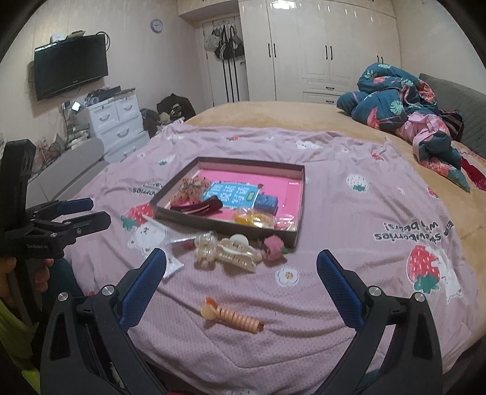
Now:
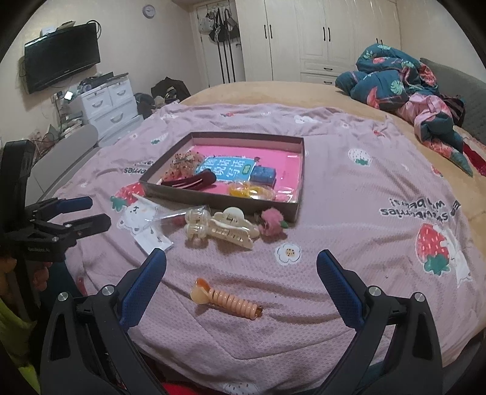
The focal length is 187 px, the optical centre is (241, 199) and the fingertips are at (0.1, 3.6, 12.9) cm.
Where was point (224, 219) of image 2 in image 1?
[230, 245]
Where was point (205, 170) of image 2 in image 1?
[212, 197]
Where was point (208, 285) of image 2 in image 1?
[216, 303]
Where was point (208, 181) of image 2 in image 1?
[214, 207]
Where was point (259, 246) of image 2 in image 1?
[262, 270]
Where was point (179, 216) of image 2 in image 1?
[189, 240]
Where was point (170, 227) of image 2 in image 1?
[180, 250]
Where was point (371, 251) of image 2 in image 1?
[363, 274]
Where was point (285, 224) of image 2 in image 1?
[285, 250]
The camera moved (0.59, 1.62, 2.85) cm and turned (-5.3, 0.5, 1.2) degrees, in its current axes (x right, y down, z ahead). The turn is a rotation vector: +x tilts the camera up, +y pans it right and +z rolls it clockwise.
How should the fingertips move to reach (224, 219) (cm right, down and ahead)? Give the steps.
Match in image 1: (230, 245)
Lens distortion: small
With the camera's turn undone = (230, 245) rotated by (5.3, -0.5, -1.2) degrees = (229, 227)
Parallax in y = 227 − 219 = 8 px, too small to triangulate
Depth by eye ≈ 24.6 cm
Right of the camera = (x − centre x) × depth / focal length = (224 − 241) × 24.6 / 187 = -2.2 cm
Down from the camera = (y − centre y) × depth / focal length = (219 − 199) × 24.6 / 187 = 2.6 cm
Offset = (right, down, depth) − fingertips = (-2.2, 2.6, 24.6) − (0.1, 3.6, 12.9) = (-2.3, -1.0, 11.7) cm
Is that point where the fingertips would close? no
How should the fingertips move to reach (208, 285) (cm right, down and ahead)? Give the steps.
Match in image 1: (216, 303)
Lens distortion: too large to triangulate
Depth by eye ≈ 19.8 cm
Right of the camera ≈ -3.8 cm
Down from the camera ≈ 9.9 cm
Offset = (right, down, depth) − fingertips = (-3.8, 9.9, 19.8) − (0.1, 3.6, 12.9) = (-3.9, 6.3, 6.9) cm
Is that point where the fingertips would close? no
